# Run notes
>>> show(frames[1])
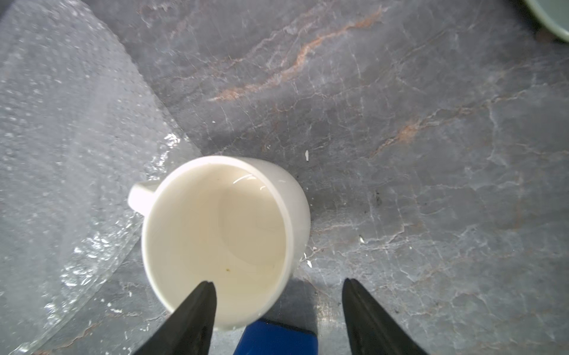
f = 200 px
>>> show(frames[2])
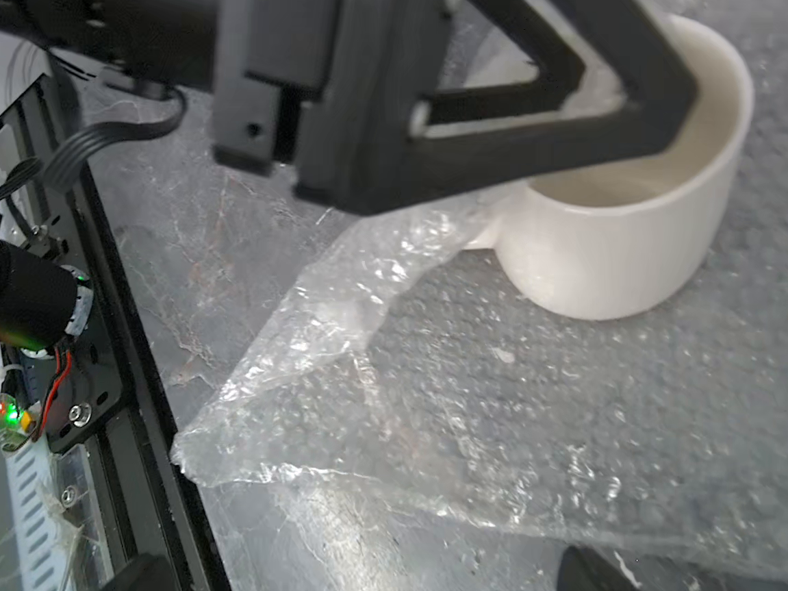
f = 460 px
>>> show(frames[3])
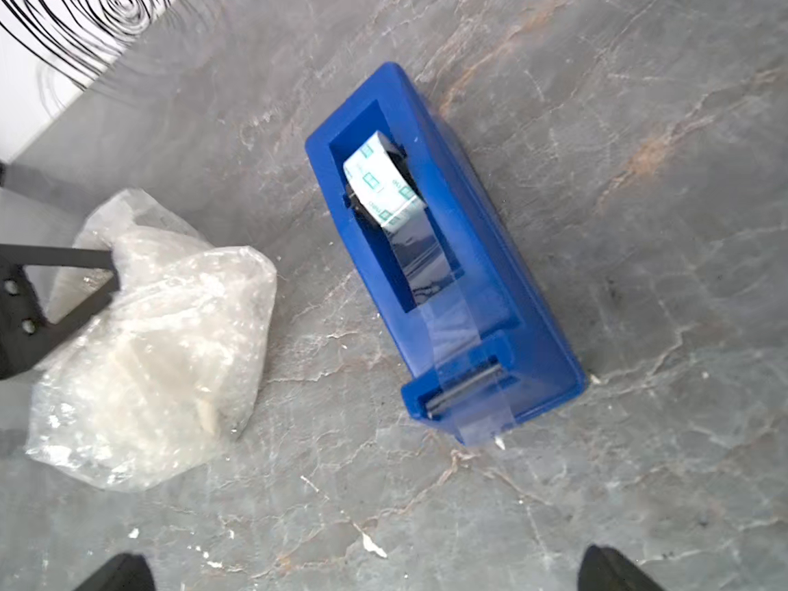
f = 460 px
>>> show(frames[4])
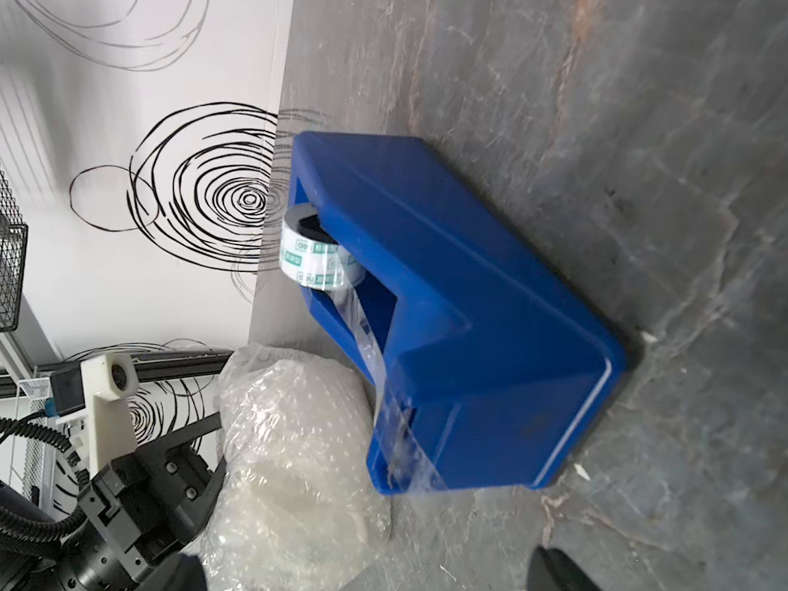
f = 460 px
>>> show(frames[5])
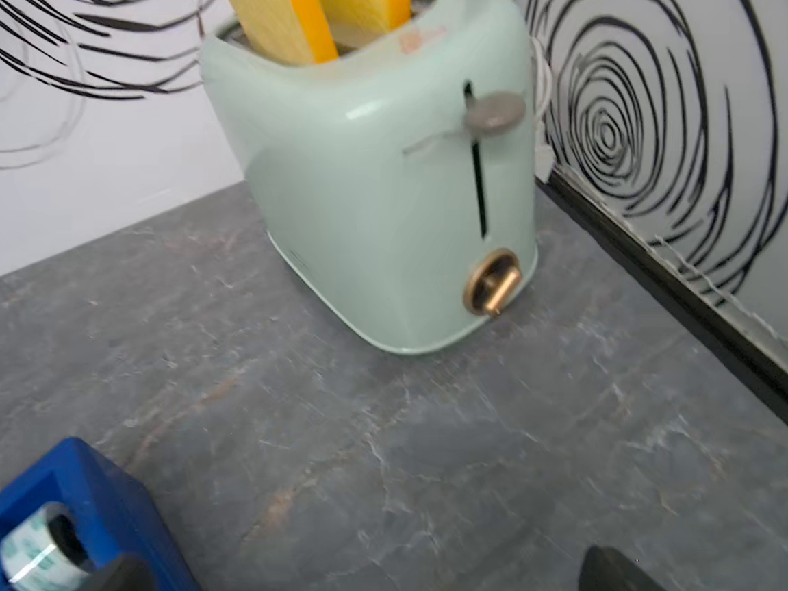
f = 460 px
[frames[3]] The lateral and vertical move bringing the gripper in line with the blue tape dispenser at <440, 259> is one inch right and one inch up.
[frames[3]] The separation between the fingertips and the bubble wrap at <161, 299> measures seven inches.
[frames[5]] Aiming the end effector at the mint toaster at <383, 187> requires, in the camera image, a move up.
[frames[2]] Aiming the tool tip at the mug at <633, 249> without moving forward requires four inches right and one inch up.
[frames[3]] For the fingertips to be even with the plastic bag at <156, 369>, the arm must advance six inches.
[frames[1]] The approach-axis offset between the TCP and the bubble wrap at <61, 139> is six inches.
